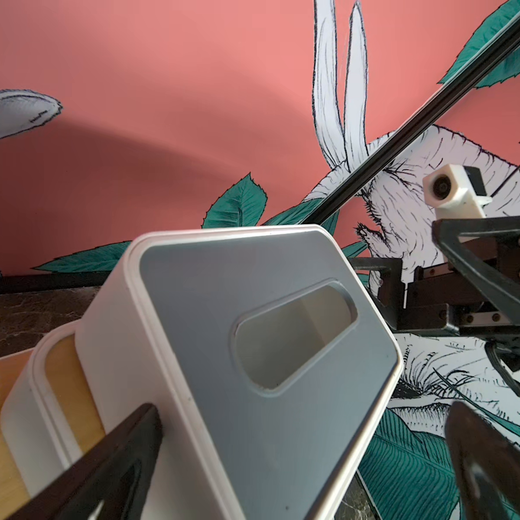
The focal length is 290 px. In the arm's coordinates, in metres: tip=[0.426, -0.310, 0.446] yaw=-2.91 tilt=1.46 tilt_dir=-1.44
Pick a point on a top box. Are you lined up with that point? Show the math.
Top box: at (198, 288)
Going straight down, the gripper lands at: (260, 441)
Gap right in the image ≈ -0.042 m
Gap up in the image ≈ 0.039 m
Image right, in the arm's axes = (cos(yaw), sin(yaw)) = (cos(-2.91), sin(-2.91)) = (-0.973, -0.230)
Image up, in the arm's axes = (-sin(yaw), cos(yaw)) = (0.230, -0.973)
Move = gap right × image right + gap up × image up = -0.042 × (-0.973, -0.230) + 0.039 × (0.230, -0.973) = (0.050, -0.028) m
New position = tip + move = (0.426, -0.310) + (0.050, -0.028) = (0.476, -0.338) m
Distance to move = √(0.050² + (-0.028)²) = 0.057 m
Lined up (within 0.02 m)? 0.057 ≥ 0.02, so no
